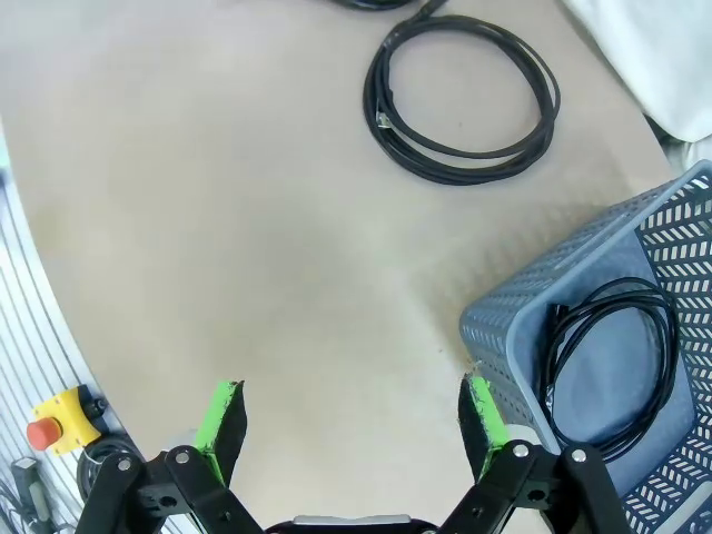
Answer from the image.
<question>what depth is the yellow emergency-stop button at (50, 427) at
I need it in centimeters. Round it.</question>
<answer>about 37 centimeters</answer>
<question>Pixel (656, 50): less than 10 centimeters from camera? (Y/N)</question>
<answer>N</answer>
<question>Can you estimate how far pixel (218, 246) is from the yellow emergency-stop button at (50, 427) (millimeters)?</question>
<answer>about 344 millimeters</answer>
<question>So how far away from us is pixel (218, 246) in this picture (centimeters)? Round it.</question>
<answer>about 31 centimeters</answer>
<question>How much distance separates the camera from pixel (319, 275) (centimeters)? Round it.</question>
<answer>about 31 centimeters</answer>
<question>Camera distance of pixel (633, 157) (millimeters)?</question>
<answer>about 320 millimeters</answer>
